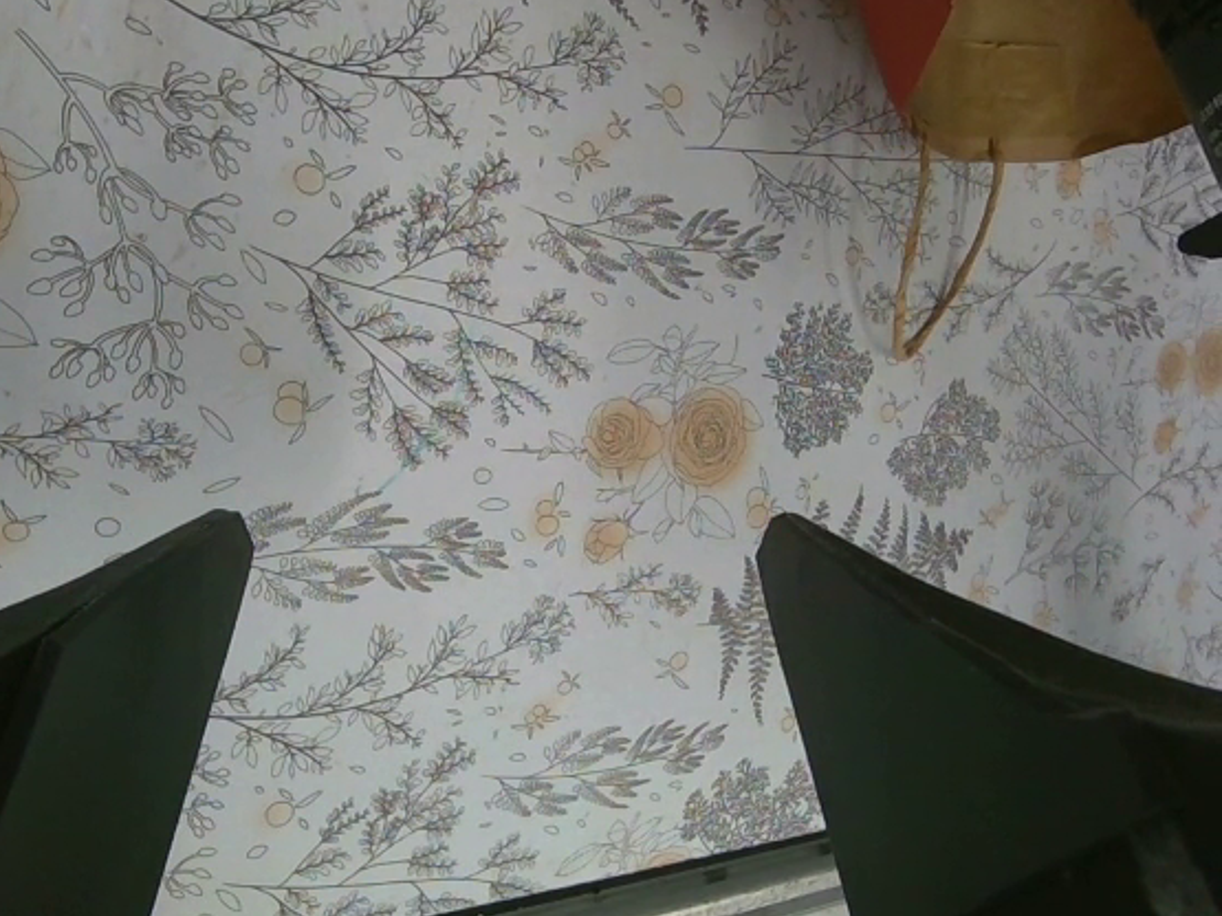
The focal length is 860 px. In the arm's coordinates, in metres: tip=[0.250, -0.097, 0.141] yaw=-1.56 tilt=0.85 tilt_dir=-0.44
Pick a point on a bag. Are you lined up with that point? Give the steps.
Bag: pixel (1009, 58)
Where the gripper would land if lowered straight down: (318, 430)
Error right in the image ≈ 0.296 m
Error up in the image ≈ 0.146 m
Image right, in the arm's axes = (cos(yaw), sin(yaw)) = (cos(-1.56), sin(-1.56)) = (0.011, -1.000)
Image up, in the arm's axes = (-sin(yaw), cos(yaw)) = (1.000, 0.011)
Move = error right × image right + error up × image up = 0.296 × (0.011, -1.000) + 0.146 × (1.000, 0.011) = (0.149, -0.294) m
Target = tip + move = (0.250, -0.097) + (0.149, -0.294) = (0.399, -0.391) m
Distance to move = √(0.149² + (-0.294)²) = 0.330 m
Lined up (within 0.02 m)? 0.330 ≥ 0.02, so no
